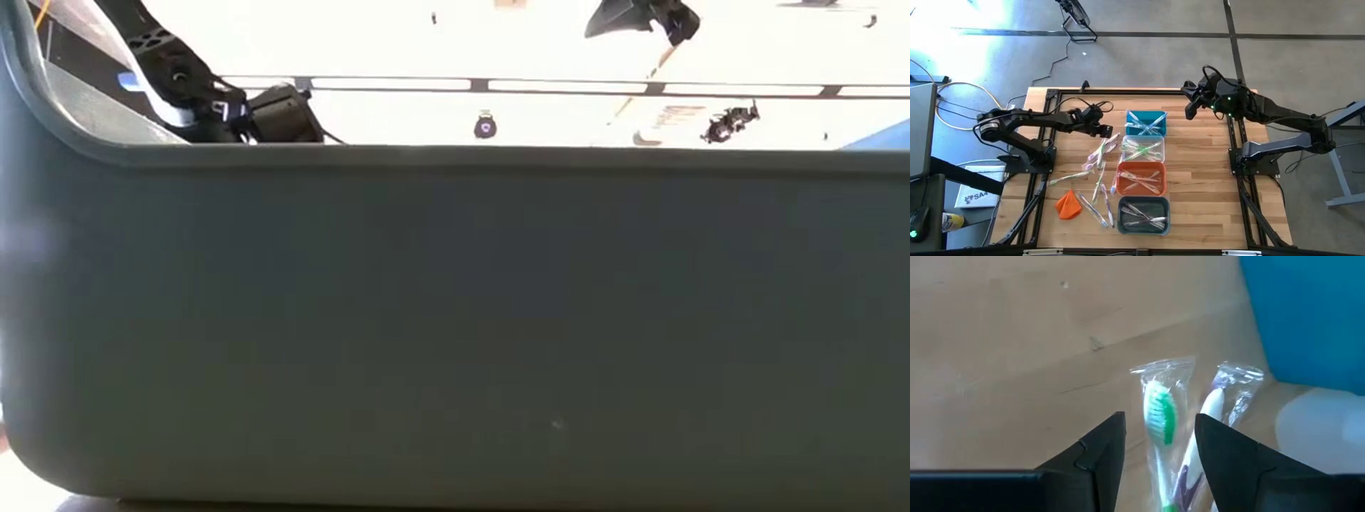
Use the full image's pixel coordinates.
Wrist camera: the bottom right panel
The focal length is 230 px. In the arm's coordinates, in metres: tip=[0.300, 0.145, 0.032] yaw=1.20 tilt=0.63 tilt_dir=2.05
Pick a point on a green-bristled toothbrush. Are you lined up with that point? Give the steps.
Green-bristled toothbrush: at (1158, 419)
Spot straight below the gripper: (1145, 424)
Error right in the picture ~ 0.005 m
Error up in the picture ~ 0.003 m
Picture right, in the arm's axes = (cos(yaw), sin(yaw)) = (cos(1.20), sin(1.20)) = (0.362, 0.932)
Picture up, in the arm's axes = (-sin(yaw), cos(yaw)) = (-0.932, 0.362)
Move = error right * picture right + error up * picture up = 0.005 * (0.362, 0.932) + 0.003 * (-0.932, 0.362) = (-0.001, 0.006) m
Target = tip + move = (0.300, 0.145) + (-0.001, 0.006) = (0.299, 0.151) m
Distance to move = sqrt((-0.001)**2 + 0.006**2) = 0.006 m
Lined up (within 0.02 m)? 0.006 < 0.02, so yes
